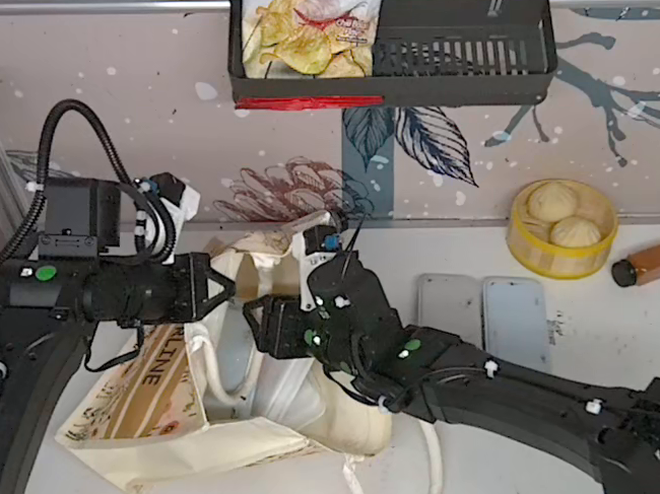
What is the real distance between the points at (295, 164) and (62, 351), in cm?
72.0
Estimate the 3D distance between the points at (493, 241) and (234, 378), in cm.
54.7
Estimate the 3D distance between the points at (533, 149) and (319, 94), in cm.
42.2
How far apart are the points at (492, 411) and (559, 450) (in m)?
0.063
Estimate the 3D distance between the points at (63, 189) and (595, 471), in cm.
47.2
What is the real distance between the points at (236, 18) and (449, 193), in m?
0.484
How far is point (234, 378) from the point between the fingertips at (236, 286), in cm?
14.1
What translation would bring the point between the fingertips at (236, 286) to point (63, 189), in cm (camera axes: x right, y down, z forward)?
-12.0, -8.2, -17.9
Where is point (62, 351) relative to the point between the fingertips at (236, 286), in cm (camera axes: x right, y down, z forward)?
-9.2, 4.8, -25.8
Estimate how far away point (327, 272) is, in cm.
72.3
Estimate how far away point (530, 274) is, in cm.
116.7
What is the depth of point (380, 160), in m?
1.202
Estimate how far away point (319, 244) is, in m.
0.794
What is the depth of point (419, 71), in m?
1.080
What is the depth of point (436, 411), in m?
0.661
